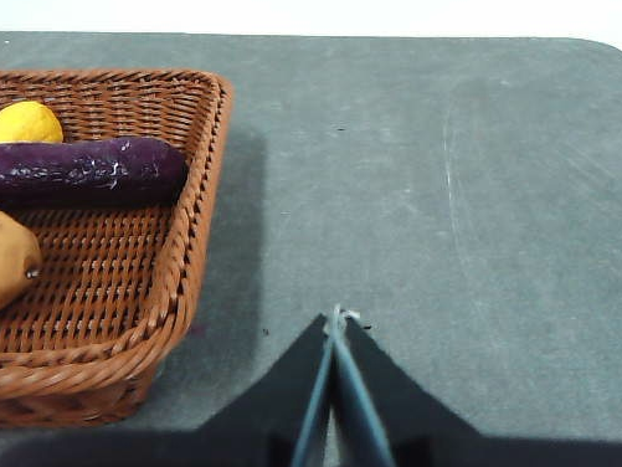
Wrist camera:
1. How far away from the viewer does the surface at x=193, y=172 sit in centimeters?
Around 30.0 cm.
2. how far away is the surface at x=451, y=404 from the camera in this shot
Report lengths in centimeters.
Around 25.4 cm.
3. is the surface at x=612, y=439 closer than 30 cm to the camera
(yes/no)
Yes.
4. Depth comparison between the surface at x=247, y=35 and the surface at x=71, y=208: which is farther?
The surface at x=247, y=35.
5. Please report the distance between the lens and the surface at x=376, y=203. Report lengths in centimeters.
Around 39.2 cm.
